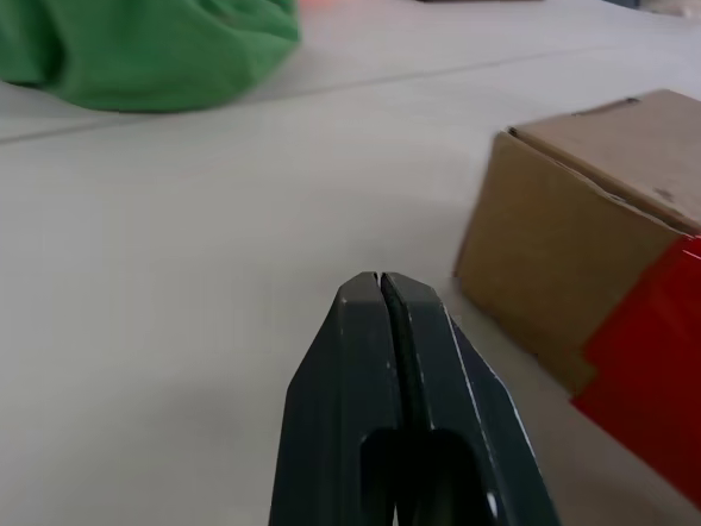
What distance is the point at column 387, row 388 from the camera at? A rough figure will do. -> about 60 mm
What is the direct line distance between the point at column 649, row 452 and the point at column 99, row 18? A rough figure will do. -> about 257 mm
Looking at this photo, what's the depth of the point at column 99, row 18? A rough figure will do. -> about 204 mm
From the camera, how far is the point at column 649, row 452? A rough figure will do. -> about 115 mm
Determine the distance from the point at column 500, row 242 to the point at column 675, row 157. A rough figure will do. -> about 48 mm
